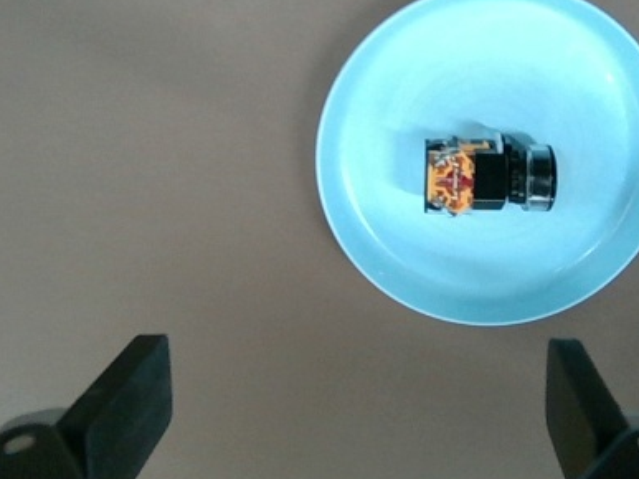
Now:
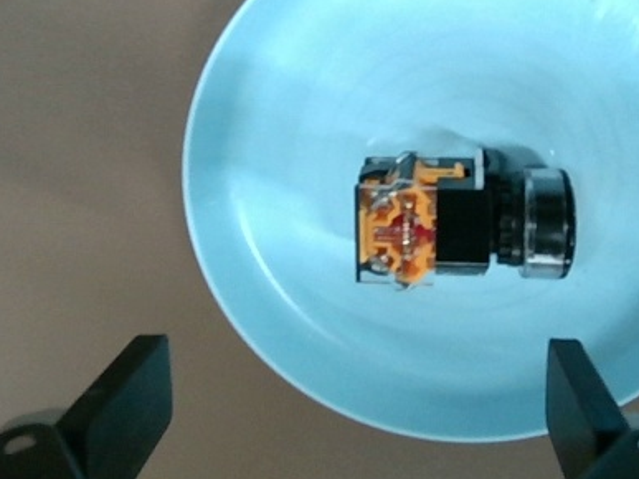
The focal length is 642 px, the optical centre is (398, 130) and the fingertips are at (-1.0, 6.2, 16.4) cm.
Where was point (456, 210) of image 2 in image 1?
[486, 167]
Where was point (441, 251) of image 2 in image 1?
[476, 193]
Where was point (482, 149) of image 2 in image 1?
[500, 132]
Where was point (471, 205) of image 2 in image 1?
[495, 164]
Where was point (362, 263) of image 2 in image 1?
[428, 200]
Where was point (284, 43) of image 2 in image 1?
[379, 69]
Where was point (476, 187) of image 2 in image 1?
[498, 152]
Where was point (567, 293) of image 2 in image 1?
[551, 227]
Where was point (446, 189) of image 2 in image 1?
[481, 153]
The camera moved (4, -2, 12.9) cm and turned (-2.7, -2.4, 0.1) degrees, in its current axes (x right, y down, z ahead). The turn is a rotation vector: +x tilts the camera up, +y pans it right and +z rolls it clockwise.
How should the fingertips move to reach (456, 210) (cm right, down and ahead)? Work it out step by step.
Match in image 1: (486, 167)
Lens distortion: small
Without the rotation = (486, 167) rotated by (2.7, 2.4, -0.1) degrees = (513, 137)
Shift in y = 137 - 210 = -73 px
Pixels from centre = 137 - 130 = 7 px
Depth = (focal length × move down - pixels from centre × move ahead) / shift = (642 × (-2) - 7 × 12.9) / (-73) = (-1284 - 90.3) / (-73) = -1374.3 / (-73) = 18.8 cm
Right of the camera = (x - centre x) × depth / focal length = (456 - 398) × 18.8 / 642 = 1.7 cm
Down from the camera = (y - centre y) × depth / focal length = (210 - 130) × 18.8 / 642 = 2.3 cm
Offset = (right, down, depth) - fingertips = (1.7, 2.3, 18.8) - (-1.0, 6.2, 16.4) = (2.7, -3.9, 2.4) cm
Between the fingers? no
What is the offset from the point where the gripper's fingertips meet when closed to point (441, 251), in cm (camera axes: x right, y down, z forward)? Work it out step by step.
Match in image 1: (476, 193)
Lens distortion: small
Without the rotation = (476, 193) rotated by (2.7, 2.4, -0.1) degrees = (503, 163)
Shift in y = 163 - 251 = -88 px
Pixels from centre = 163 - 130 = 33 px
Depth = (focal length × move down - pixels from centre × move ahead) / shift = (642 × (-2) - 33 × 12.9) / (-88) = (-1284 - 425.7) / (-88) = -1709.7 / (-88) = 19.4 cm
Right of the camera = (x - centre x) × depth / focal length = (441 - 398) × 19.4 / 642 = 1.3 cm
Down from the camera = (y - centre y) × depth / focal length = (251 - 130) × 19.4 / 642 = 3.7 cm
Offset = (right, down, depth) - fingertips = (1.3, 3.7, 19.4) - (-1.0, 6.2, 16.4) = (2.3, -2.5, 3.0) cm
Between the fingers? no
